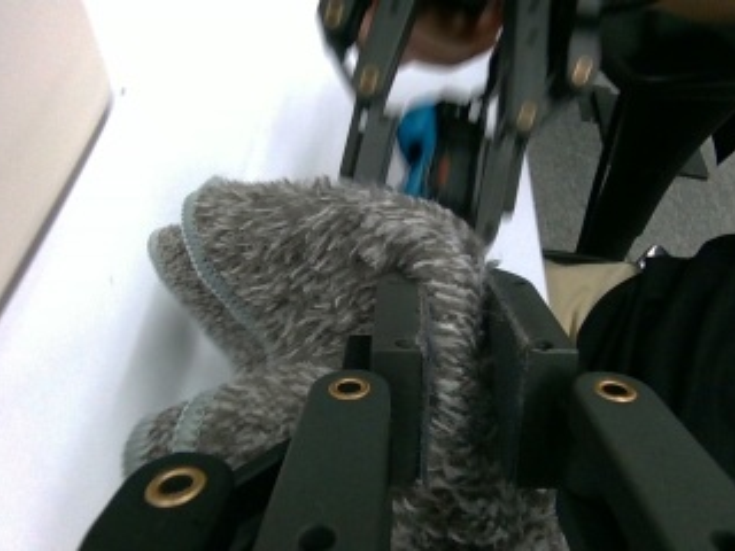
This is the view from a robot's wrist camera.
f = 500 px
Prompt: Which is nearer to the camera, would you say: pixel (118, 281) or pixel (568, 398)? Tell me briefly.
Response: Going with pixel (568, 398).

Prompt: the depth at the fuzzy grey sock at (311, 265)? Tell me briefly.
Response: Approximately 12.8 cm.

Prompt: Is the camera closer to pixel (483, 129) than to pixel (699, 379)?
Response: Yes

